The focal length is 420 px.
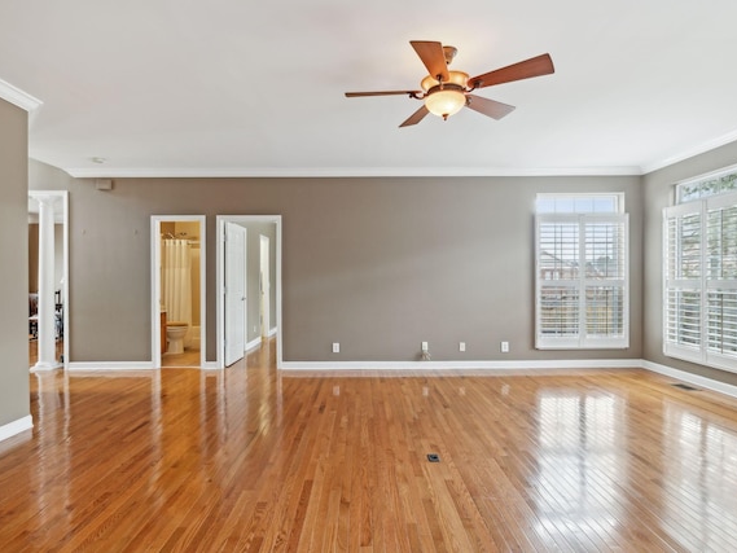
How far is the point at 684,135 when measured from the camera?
445 centimetres

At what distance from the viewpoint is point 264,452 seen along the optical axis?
2.95 meters

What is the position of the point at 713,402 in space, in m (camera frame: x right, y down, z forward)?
(3.39, 1.24, 4.20)

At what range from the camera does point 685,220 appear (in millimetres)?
4953

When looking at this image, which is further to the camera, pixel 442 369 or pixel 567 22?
pixel 442 369

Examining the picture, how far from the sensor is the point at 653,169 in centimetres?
555

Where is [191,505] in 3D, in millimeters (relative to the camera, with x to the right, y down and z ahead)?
(-959, 1238, 2246)

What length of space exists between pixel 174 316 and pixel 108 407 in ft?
12.2

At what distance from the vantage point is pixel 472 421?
3.62 meters

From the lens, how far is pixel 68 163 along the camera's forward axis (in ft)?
17.2

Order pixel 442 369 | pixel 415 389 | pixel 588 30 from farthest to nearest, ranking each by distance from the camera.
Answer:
pixel 442 369
pixel 415 389
pixel 588 30

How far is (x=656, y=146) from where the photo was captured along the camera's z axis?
4835mm

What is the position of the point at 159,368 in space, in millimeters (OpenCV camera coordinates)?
(-2833, 1249, 5637)

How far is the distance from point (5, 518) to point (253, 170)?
4395 millimetres

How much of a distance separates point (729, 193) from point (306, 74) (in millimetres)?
4402

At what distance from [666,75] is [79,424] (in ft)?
17.7

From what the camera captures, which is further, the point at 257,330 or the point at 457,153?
the point at 257,330

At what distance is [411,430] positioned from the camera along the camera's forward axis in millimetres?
3400

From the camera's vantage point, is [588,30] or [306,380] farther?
[306,380]

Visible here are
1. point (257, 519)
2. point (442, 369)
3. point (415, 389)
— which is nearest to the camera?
point (257, 519)

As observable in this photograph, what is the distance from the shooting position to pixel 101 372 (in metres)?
5.43

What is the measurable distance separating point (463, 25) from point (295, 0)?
96 centimetres

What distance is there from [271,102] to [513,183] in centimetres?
363
